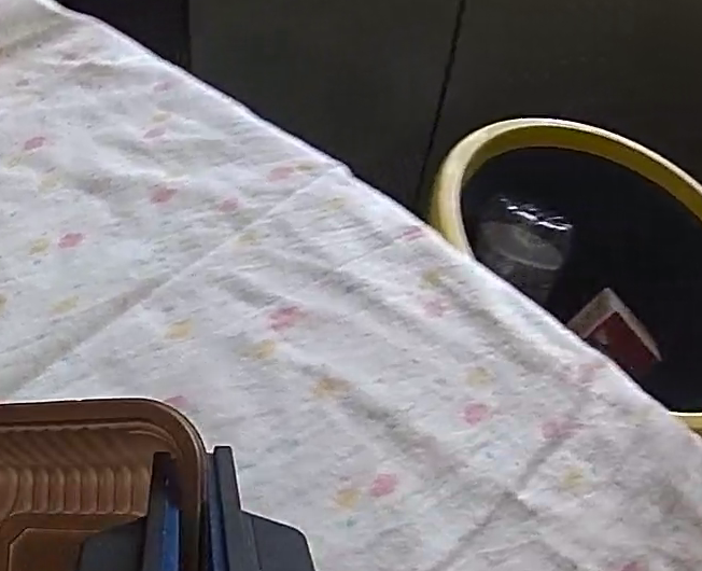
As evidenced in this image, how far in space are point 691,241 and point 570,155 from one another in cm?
10.4

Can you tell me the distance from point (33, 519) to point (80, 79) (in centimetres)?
25.0

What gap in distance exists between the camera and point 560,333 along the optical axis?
0.24m

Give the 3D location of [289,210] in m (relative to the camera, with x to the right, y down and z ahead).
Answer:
(-0.024, -0.029, 0.256)

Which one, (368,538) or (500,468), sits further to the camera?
(500,468)

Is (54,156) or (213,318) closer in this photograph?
(213,318)

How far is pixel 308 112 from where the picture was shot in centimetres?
92.4

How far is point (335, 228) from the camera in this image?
25.3cm

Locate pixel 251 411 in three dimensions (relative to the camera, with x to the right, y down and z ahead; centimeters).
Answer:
(-3.0, 3.8, 19.6)

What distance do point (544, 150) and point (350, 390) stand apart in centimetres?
28.1

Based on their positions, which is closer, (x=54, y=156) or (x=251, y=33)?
(x=54, y=156)

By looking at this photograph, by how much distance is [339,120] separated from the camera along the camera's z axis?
904 millimetres

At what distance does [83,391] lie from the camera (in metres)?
0.19

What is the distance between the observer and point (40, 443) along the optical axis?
11.5cm

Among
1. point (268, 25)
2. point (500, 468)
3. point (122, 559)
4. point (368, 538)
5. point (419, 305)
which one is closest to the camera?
point (122, 559)

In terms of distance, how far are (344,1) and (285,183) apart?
598 millimetres

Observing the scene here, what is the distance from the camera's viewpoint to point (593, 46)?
658 millimetres

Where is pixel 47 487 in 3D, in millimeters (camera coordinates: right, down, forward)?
(-58, 40, 115)

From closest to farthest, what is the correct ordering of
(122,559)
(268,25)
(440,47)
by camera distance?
(122,559) < (440,47) < (268,25)

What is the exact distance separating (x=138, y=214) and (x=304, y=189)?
6.8cm

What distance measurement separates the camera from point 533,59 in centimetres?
70.6

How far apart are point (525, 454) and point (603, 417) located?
0.04 metres

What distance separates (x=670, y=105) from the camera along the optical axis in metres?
0.65
